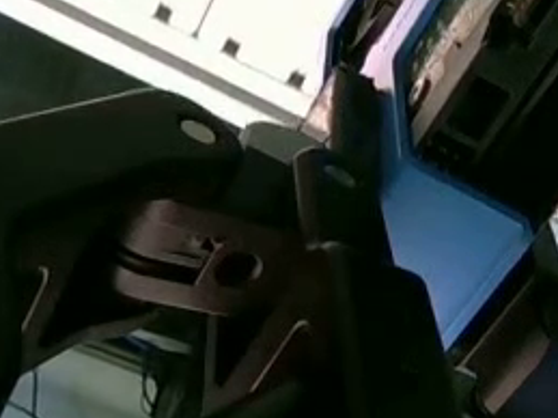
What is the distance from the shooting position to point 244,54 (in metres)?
0.475

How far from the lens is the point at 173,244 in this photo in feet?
0.350

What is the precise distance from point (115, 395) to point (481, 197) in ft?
4.707

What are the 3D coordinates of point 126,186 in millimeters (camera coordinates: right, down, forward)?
(-17, -3, 99)

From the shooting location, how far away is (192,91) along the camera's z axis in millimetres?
487

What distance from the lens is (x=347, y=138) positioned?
131 millimetres

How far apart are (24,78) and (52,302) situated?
1352 mm

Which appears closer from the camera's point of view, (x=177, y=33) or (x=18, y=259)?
(x=18, y=259)

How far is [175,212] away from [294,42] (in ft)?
1.231

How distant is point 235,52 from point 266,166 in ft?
1.215

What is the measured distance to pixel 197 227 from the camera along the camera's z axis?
106 mm

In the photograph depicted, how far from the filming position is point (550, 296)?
0.125 metres

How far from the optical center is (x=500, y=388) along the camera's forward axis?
12.4 cm

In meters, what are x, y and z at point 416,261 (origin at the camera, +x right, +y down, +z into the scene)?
(0.022, 0.008, 0.133)

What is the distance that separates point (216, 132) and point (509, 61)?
4.4 cm

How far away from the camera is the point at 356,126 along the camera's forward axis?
0.138 m

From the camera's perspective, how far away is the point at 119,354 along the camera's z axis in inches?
56.05

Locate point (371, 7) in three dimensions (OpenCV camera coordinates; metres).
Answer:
(0.024, -0.051, 0.216)

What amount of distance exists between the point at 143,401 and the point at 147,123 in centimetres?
143.7
